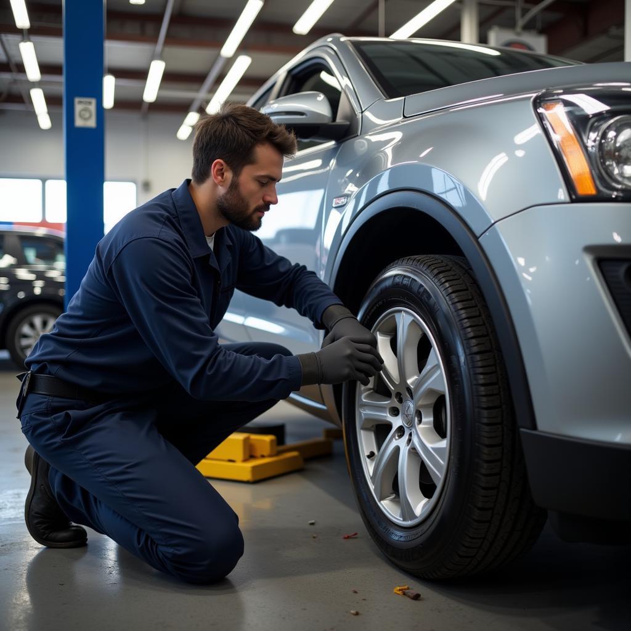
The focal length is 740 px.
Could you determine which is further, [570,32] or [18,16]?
[570,32]

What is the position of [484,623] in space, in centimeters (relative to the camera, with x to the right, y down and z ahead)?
(35, 64, 154)

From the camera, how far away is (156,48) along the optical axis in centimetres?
1211

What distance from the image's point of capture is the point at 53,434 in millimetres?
1944

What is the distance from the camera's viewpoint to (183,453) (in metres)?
2.24

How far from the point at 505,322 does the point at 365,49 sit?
58.3 inches

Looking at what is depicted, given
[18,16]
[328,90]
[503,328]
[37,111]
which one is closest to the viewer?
[503,328]

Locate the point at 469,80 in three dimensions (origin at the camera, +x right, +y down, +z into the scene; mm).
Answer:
(514, -784, 2471)

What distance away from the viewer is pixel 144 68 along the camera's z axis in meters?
14.1

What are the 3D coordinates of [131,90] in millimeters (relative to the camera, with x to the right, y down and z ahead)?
(-3885, -4744, 15656)

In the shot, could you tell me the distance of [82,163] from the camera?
3.82 meters

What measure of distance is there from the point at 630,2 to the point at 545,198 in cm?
763

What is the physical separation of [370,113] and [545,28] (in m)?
10.5

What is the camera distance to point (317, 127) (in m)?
2.25

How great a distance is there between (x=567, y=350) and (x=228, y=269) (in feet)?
3.70

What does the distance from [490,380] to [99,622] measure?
952mm

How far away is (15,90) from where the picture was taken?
15398mm

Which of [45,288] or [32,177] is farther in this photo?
[32,177]

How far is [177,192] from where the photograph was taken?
202 cm

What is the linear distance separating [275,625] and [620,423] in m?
0.81

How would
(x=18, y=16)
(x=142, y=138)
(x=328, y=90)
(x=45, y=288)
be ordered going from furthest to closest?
(x=142, y=138) → (x=18, y=16) → (x=45, y=288) → (x=328, y=90)

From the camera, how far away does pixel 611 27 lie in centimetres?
1003

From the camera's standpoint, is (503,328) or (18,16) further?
(18,16)
